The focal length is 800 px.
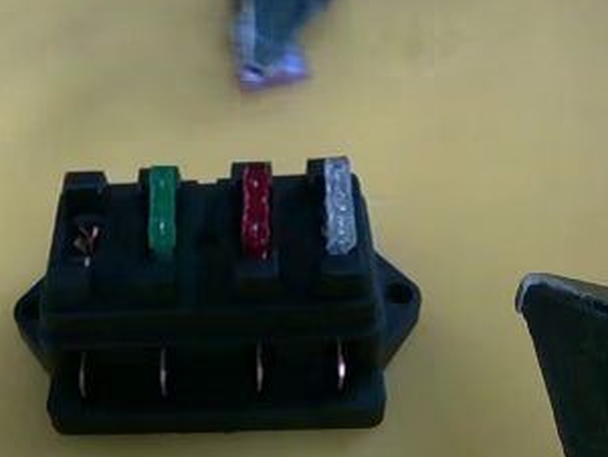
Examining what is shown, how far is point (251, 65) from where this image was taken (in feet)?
0.691

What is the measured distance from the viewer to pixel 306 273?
143 millimetres

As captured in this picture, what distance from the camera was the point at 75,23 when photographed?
0.236 meters

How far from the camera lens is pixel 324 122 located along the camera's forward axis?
209 mm

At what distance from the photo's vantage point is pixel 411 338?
0.548 ft

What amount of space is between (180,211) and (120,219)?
0.011 metres

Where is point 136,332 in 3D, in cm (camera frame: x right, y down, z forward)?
(-2.9, 1.8, 13.7)

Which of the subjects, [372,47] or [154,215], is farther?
[372,47]

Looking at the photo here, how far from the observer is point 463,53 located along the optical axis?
0.228 m

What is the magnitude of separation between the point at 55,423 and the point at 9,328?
0.032 metres

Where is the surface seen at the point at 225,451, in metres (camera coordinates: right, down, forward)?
(-0.015, 0.042, 0.149)

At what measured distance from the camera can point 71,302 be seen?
0.444 feet

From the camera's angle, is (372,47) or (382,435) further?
(372,47)

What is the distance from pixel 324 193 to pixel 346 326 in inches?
0.95

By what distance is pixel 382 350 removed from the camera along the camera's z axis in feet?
0.487

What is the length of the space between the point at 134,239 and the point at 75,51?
0.105m

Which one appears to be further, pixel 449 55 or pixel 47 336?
pixel 449 55

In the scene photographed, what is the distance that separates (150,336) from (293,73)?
102mm

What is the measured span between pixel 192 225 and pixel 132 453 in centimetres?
4.5

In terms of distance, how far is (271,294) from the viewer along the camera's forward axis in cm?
13.8

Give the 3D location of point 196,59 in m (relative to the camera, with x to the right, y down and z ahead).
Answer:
(-0.030, -0.048, 0.226)
